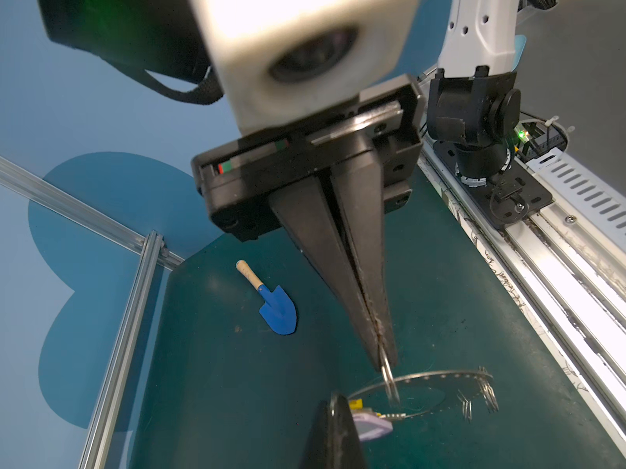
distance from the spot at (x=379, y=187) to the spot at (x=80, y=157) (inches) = 28.5
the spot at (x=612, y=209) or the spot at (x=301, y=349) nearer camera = spot at (x=612, y=209)
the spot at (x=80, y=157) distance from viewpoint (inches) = 23.6
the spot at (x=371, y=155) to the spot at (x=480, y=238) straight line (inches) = 12.3
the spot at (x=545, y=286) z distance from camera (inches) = 10.9
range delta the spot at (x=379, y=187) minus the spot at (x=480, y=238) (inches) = -9.4
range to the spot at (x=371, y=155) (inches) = 4.2
